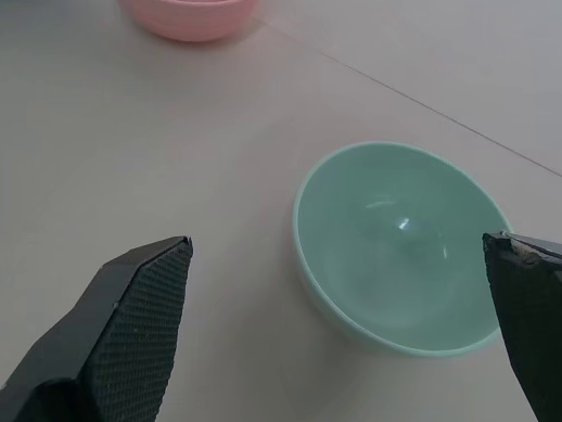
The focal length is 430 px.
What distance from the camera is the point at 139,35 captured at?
0.35 m

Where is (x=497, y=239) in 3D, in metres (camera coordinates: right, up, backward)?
(0.049, -0.006, -0.095)

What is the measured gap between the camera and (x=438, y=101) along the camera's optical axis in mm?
393

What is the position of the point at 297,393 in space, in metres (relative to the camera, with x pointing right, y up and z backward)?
(0.009, -0.096, -0.228)

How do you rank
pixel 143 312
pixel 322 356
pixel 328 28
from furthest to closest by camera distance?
1. pixel 328 28
2. pixel 322 356
3. pixel 143 312

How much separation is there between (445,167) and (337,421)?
0.16 meters

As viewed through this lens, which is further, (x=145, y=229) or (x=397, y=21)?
(x=397, y=21)

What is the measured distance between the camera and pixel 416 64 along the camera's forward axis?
41.6 cm

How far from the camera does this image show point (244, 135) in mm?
322

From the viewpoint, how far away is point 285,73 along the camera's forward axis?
14.52 inches

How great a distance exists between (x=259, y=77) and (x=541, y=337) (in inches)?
12.68

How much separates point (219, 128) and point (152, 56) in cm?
8.8

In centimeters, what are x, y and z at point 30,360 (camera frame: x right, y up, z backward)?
(-3.5, -2.1, -6.2)

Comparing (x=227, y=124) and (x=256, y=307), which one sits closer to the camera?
(x=256, y=307)

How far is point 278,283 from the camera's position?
259 millimetres

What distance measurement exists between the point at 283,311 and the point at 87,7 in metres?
0.30

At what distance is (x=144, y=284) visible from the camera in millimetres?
77

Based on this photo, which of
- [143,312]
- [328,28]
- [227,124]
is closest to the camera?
[143,312]

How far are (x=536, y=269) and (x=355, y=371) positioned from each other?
0.18 metres

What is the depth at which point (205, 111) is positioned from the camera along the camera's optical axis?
1.071 ft

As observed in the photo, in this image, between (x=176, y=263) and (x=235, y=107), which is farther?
(x=235, y=107)

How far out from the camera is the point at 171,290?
91 mm

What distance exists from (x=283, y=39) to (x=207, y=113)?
0.403ft
